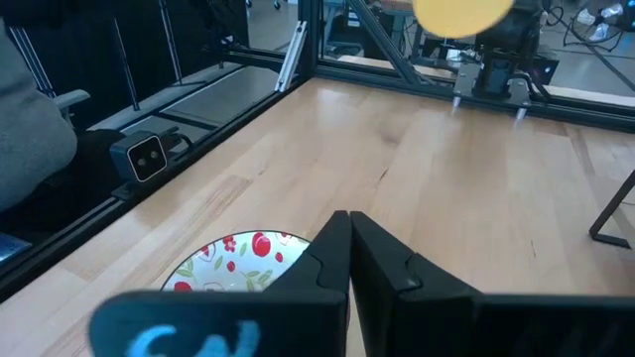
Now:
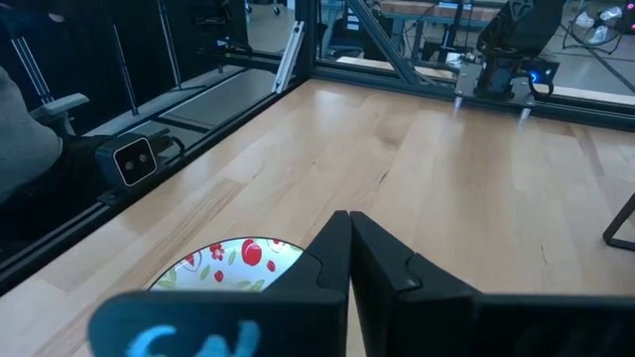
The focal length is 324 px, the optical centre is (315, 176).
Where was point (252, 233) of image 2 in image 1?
[260, 227]
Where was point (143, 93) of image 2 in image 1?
[143, 89]
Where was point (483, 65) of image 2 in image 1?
[481, 66]
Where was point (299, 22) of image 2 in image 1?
[301, 22]
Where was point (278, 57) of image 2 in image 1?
[281, 55]
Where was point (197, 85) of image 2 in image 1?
[198, 81]
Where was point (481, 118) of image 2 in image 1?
[479, 118]
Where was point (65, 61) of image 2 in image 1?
[67, 56]
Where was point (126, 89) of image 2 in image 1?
[127, 85]
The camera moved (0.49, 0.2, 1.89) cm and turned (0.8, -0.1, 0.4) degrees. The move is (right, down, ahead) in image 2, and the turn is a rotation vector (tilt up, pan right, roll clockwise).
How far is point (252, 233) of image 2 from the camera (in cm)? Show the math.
In image 1: (260, 227)
Lens distortion: small
Without the rotation = (260, 227) rotated by (-0.8, 0.1, -0.4) degrees = (261, 232)
Parallax in x = 261 − 252 = 9 px, too small to triangulate
Depth ≈ 32.2 cm
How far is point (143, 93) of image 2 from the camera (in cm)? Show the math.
In image 1: (143, 89)
Lens distortion: small
Without the rotation = (143, 89) rotated by (-0.8, 0.1, -0.4) degrees = (144, 95)
Parallax in y = 95 − 93 = 2 px, too small to triangulate
Depth ≈ 255.3 cm
